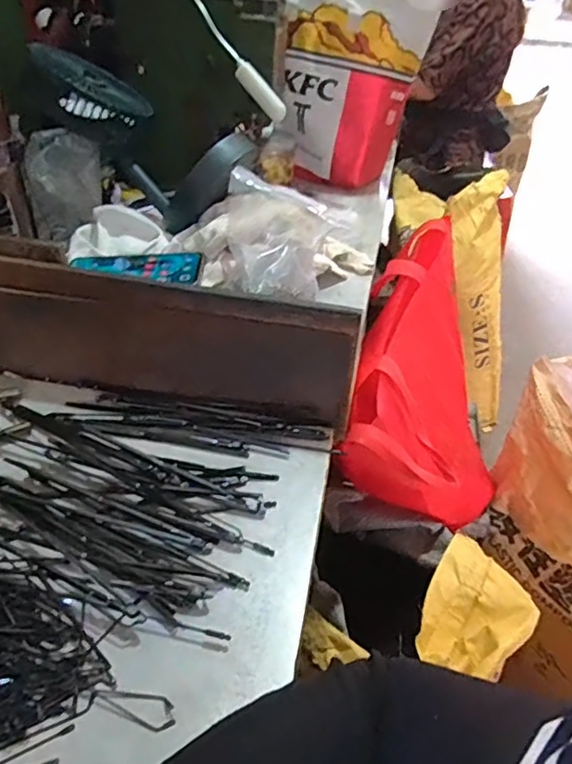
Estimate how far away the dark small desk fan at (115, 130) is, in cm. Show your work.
Edge pixels: (32, 43), (205, 212)
Physical size ≈ 31.8 cm
Apparent size = √((205 − 32)² + (212 − 43)²) = 242 px
Focal length ≈ 570 px
Distance = focal length × physical size ÷ apparent size = 570 × 31.8 ÷ 242 = 74.9 cm
